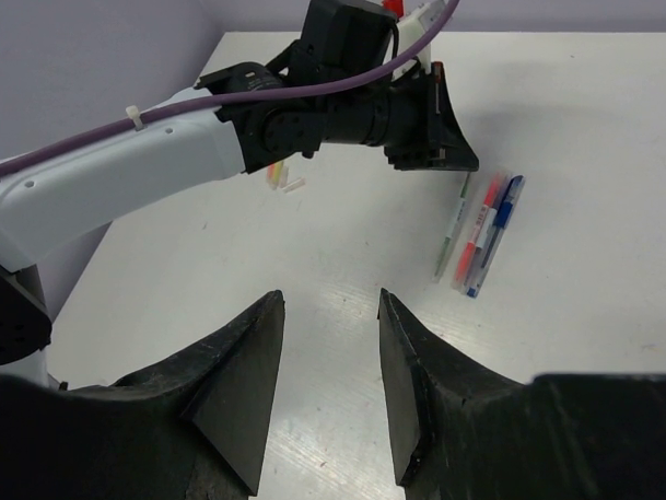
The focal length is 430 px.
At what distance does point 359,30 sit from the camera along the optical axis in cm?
32.5

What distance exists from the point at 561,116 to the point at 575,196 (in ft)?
0.349

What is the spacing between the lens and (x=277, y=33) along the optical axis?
2.586 ft

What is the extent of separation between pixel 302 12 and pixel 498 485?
811 mm

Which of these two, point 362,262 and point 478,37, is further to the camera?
point 478,37

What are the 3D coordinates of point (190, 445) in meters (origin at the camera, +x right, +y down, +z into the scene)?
(-0.021, 0.029, 0.063)

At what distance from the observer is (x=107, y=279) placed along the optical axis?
72.4cm

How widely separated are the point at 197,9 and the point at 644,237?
84.9 cm

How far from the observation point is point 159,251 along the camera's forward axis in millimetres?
696

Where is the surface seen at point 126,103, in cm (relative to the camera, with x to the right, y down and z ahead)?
(-37.1, -26.4, 77.6)

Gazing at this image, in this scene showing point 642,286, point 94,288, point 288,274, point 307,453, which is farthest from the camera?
point 94,288

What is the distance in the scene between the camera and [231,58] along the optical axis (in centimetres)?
82.0

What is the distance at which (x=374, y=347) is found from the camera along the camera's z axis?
481 mm

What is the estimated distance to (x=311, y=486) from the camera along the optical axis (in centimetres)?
45.3

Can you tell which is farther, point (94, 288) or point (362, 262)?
point (94, 288)

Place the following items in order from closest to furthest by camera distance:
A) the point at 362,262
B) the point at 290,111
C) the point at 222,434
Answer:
the point at 222,434 → the point at 290,111 → the point at 362,262

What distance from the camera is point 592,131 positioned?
0.466 meters

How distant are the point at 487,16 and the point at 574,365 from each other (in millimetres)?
460

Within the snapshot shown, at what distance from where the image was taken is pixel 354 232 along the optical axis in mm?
550

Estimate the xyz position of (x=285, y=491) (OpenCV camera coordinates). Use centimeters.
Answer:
(-5.1, 26.1, 46.2)

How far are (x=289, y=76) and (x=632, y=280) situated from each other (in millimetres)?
365

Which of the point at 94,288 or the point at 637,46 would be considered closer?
the point at 637,46

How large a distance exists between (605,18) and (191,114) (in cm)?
50.1
